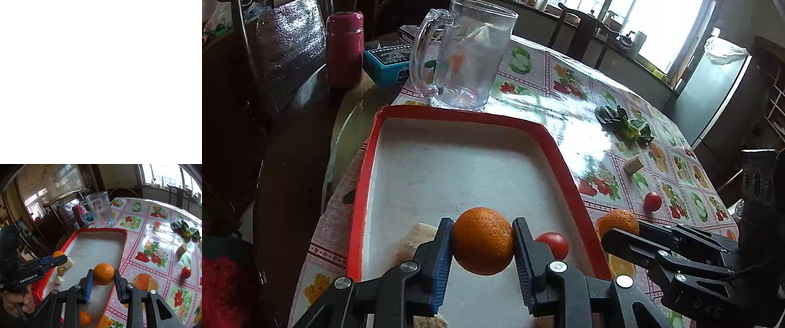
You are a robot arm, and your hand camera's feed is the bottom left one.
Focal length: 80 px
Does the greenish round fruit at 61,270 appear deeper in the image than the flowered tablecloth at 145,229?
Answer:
no
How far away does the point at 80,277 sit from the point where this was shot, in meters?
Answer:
0.192 meters
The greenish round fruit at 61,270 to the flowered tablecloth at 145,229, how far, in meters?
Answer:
0.320 meters
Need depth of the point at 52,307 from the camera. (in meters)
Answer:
0.040 meters
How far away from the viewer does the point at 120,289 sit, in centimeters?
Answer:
6.9 centimeters
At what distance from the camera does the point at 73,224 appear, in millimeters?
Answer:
684 millimeters
